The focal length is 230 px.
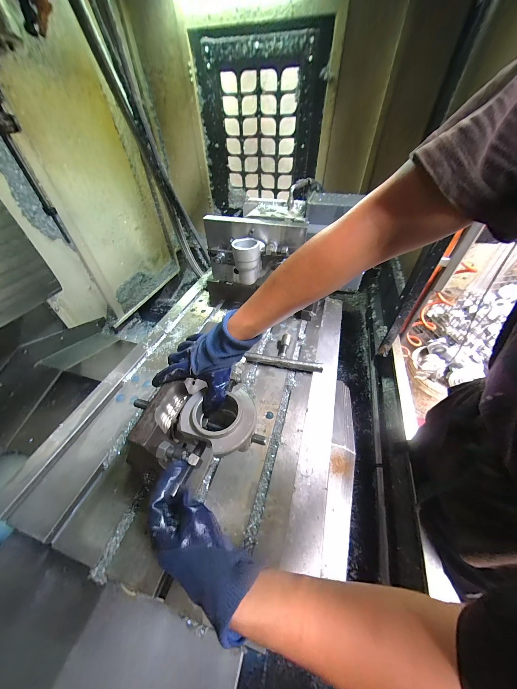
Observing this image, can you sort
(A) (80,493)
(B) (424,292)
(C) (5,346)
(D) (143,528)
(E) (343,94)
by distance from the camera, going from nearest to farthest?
1. (D) (143,528)
2. (A) (80,493)
3. (B) (424,292)
4. (C) (5,346)
5. (E) (343,94)

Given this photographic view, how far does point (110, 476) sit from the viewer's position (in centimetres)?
45.7

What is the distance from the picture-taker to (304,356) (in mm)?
667

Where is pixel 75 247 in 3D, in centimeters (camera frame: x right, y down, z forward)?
(-81.7, -43.5, 101.3)

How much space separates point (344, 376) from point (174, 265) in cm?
134.2

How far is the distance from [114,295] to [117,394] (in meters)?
0.889

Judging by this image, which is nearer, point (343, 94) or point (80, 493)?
point (80, 493)

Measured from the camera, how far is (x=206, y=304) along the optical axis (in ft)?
2.783

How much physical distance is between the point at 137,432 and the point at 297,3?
58.73 inches

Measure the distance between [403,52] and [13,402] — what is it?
2.064m

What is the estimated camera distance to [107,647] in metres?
0.334

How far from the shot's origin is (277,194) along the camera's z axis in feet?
4.178

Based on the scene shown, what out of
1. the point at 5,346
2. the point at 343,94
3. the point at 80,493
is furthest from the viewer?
the point at 343,94

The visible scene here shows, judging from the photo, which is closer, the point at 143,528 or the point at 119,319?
the point at 143,528

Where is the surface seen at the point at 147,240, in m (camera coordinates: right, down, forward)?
(-0.676, -0.636, 1.386)

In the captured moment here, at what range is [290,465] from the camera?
1.537 feet

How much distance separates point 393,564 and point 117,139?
1786 mm

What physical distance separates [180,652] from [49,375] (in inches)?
42.93

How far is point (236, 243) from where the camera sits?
0.616m

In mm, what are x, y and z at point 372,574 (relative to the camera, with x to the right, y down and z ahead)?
(317, 639, 635)

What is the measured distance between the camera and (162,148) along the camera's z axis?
121.2 cm

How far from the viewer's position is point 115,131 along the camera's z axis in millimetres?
956

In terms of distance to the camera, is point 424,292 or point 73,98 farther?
point 73,98
